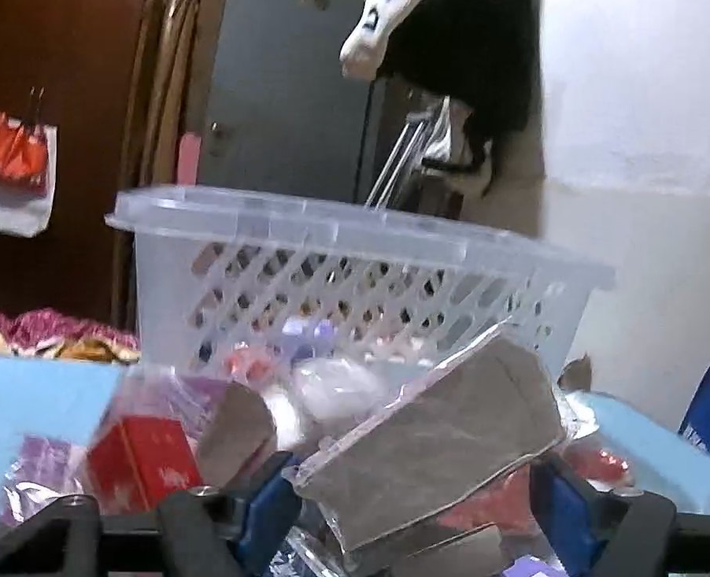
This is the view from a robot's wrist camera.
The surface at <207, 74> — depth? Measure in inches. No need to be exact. Approx. 100 in
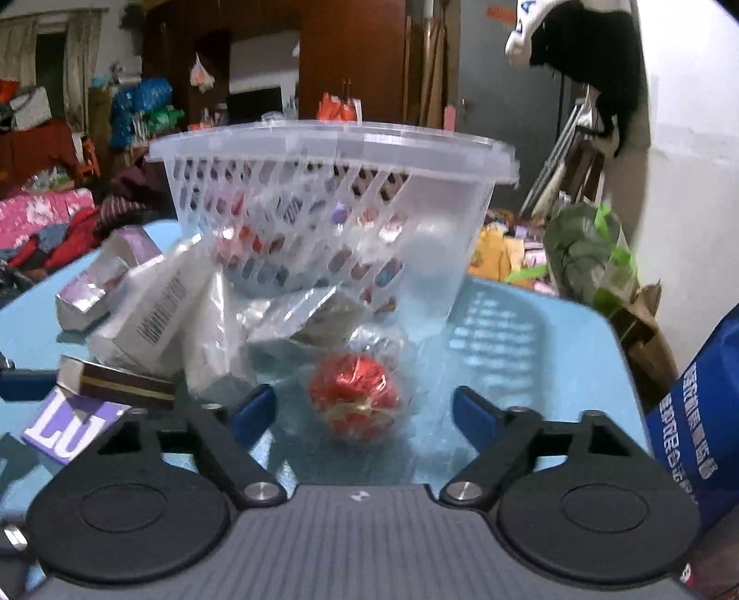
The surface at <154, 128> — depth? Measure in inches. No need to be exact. Approx. 91 in
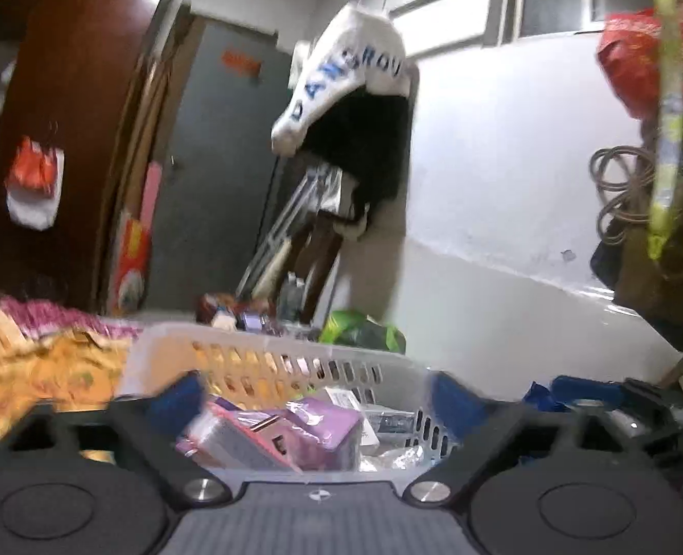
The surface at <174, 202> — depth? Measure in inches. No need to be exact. Approx. 91 in
